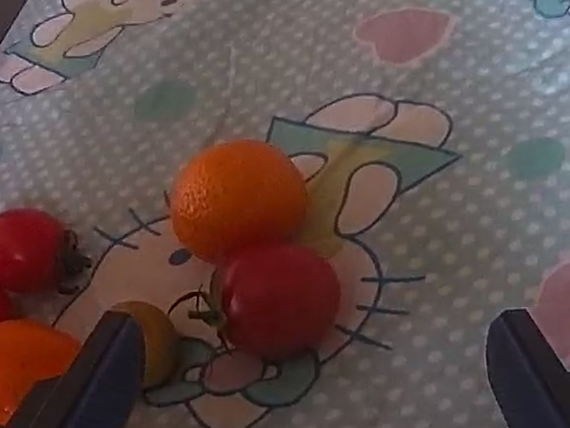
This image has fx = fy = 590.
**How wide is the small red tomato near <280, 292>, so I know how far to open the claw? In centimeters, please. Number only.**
2.9

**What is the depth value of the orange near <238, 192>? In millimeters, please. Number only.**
154

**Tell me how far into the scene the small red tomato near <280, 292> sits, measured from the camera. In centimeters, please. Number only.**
14.0

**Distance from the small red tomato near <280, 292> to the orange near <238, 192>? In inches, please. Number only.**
1.2

